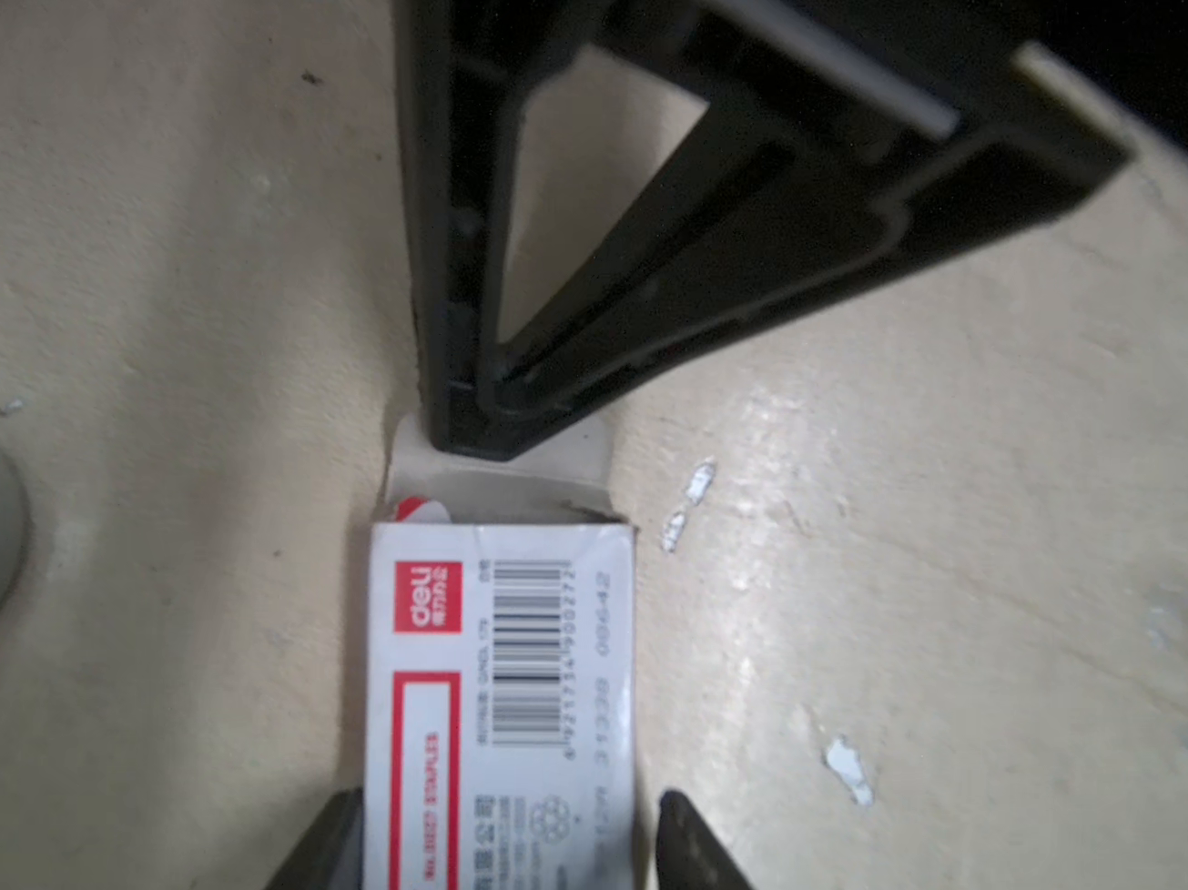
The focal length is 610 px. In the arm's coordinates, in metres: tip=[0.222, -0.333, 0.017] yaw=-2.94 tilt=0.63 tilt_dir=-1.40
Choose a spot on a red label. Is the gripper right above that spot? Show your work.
Red label: at (431, 581)
Where the gripper would land: (503, 831)
Error right in the image ≈ -0.011 m
Error up in the image ≈ 0.035 m
Image right, in the arm's axes = (cos(yaw), sin(yaw)) = (cos(-2.94), sin(-2.94)) = (-0.980, -0.200)
Image up, in the arm's axes = (-sin(yaw), cos(yaw)) = (0.200, -0.980)
Move = error right × image right + error up × image up = -0.011 × (-0.980, -0.200) + 0.035 × (0.200, -0.980) = (0.018, -0.032) m
Goal = tip + move = (0.222, -0.333) + (0.018, -0.032) = (0.240, -0.365) m
Length of the move = √(0.018² + (-0.032)²) = 0.037 m
Lined up (within 0.02 m)? 0.037 ≥ 0.02, so no
